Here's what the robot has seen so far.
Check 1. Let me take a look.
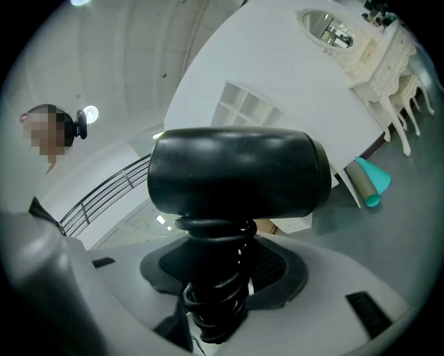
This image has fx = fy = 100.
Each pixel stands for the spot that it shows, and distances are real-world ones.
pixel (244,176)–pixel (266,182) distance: 0.7 in.
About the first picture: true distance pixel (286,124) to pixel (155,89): 180.9 in.
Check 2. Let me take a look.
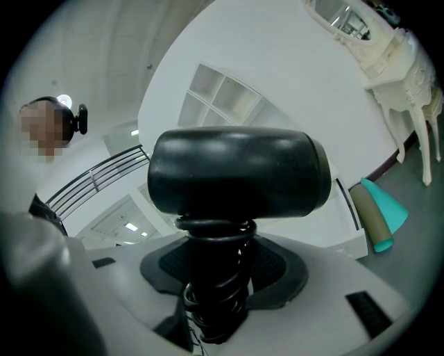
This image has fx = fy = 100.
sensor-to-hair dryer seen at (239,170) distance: 2.7 in.
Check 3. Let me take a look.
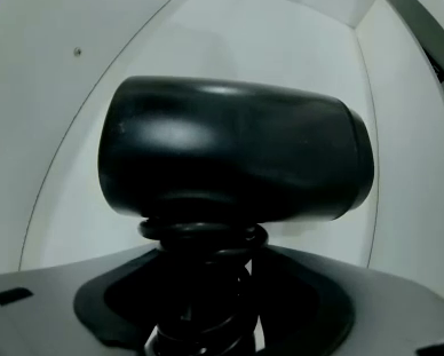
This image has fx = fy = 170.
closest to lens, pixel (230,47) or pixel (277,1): Pixel (230,47).
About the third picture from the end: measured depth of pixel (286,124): 42.3 in.
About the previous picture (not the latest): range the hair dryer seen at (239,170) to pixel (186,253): 3.2 in.
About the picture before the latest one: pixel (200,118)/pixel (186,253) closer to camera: Pixel (186,253).
